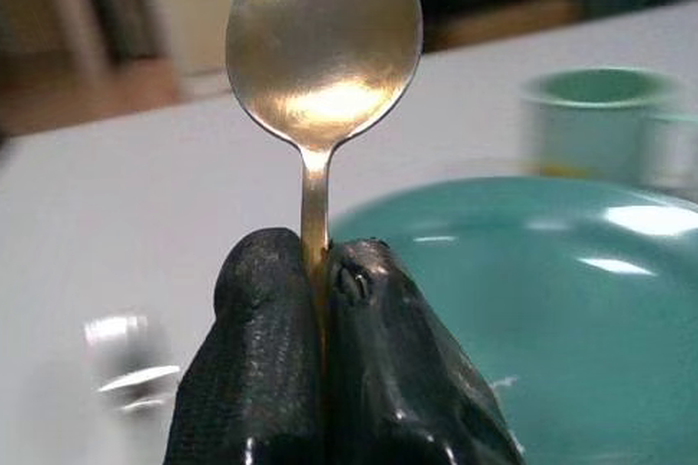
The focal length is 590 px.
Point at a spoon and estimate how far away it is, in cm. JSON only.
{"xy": [321, 17], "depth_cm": 12.2}
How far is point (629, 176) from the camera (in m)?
0.33
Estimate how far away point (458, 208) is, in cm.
33.4
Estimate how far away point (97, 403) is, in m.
0.28
